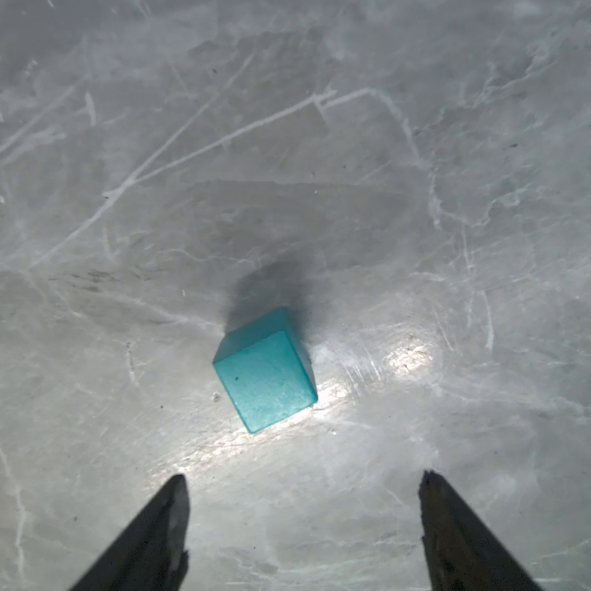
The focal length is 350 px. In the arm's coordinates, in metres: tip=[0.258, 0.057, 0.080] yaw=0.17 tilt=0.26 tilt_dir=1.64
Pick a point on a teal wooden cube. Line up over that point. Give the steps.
Teal wooden cube: at (267, 368)
Where the gripper would land: (299, 413)
Error right in the picture ≈ -0.011 m
Error up in the picture ≈ 0.017 m
Picture right, in the arm's axes = (cos(yaw), sin(yaw)) = (cos(0.17), sin(0.17)) = (0.986, 0.169)
Picture up, in the arm's axes = (-sin(yaw), cos(yaw)) = (-0.169, 0.986)
Move = error right × picture right + error up × picture up = -0.011 × (0.986, 0.169) + 0.017 × (-0.169, 0.986) = (-0.014, 0.015) m
New position = tip + move = (0.258, 0.057) + (-0.014, 0.015) = (0.244, 0.072) m
Distance to move = √((-0.014)² + 0.015²) = 0.021 m
Lined up before the move (within 0.02 m)? 0.021 ≥ 0.02, so no
